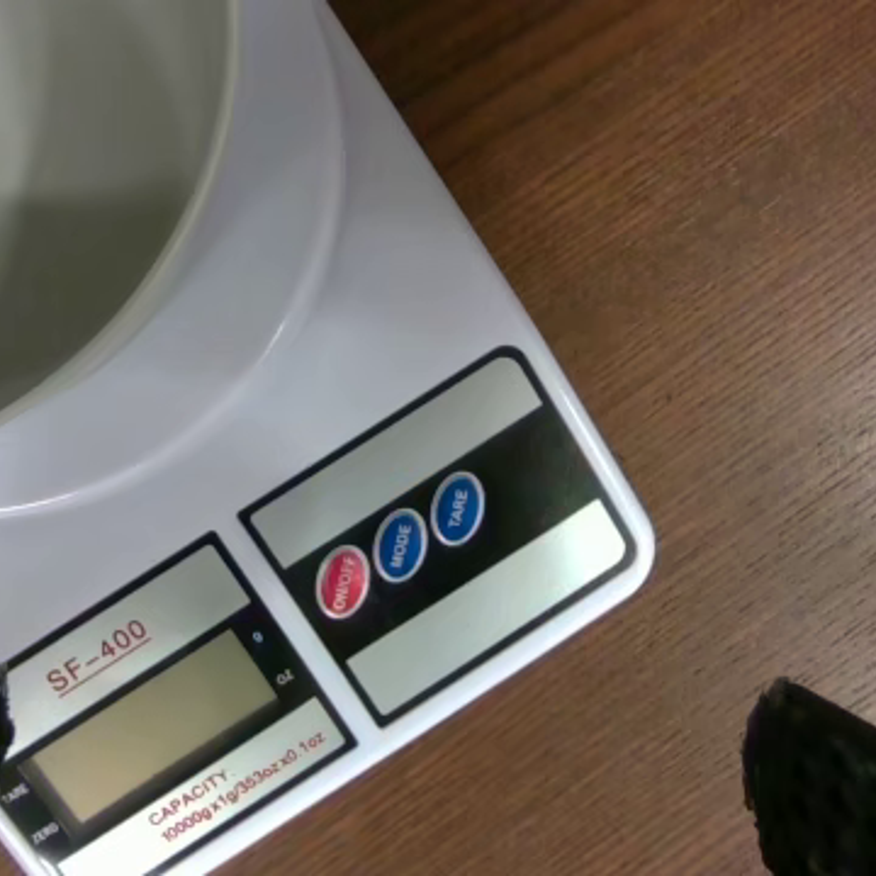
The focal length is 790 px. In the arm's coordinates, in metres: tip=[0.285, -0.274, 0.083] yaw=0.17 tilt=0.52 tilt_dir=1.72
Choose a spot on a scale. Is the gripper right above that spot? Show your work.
Scale: pixel (261, 568)
Going straight down, the gripper lands at: (381, 619)
Offset right in the image ≈ -0.025 m
Offset up in the image ≈ 0.010 m
Image right, in the arm's axes = (cos(yaw), sin(yaw)) = (cos(0.17), sin(0.17)) = (0.986, 0.169)
Image up, in the arm's axes = (-sin(yaw), cos(yaw)) = (-0.169, 0.986)
Move = offset right × image right + offset up × image up = -0.025 × (0.986, 0.169) + 0.010 × (-0.169, 0.986) = (-0.026, 0.006) m
Target = tip + move = (0.285, -0.274) + (-0.026, 0.006) = (0.259, -0.268) m
Length of the move = √((-0.026)² + 0.006²) = 0.027 m
Lined up (within 0.02 m)? 0.027 ≥ 0.02, so no
